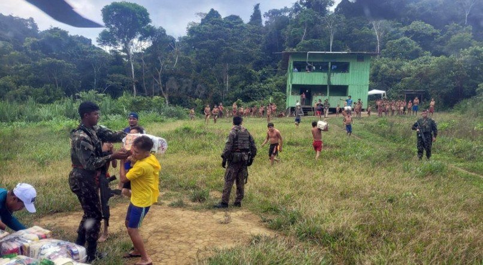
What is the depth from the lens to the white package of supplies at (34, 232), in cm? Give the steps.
Opposite edges: (12, 233), (51, 233)
Actual size across the view ≈ 37.2 cm
Size in pixels = 51 - 12 = 39 px
Focal length ≈ 320 px
Depth = focal length * actual size / size in pixels = 320 * 37.2 / 39 = 305.2 cm
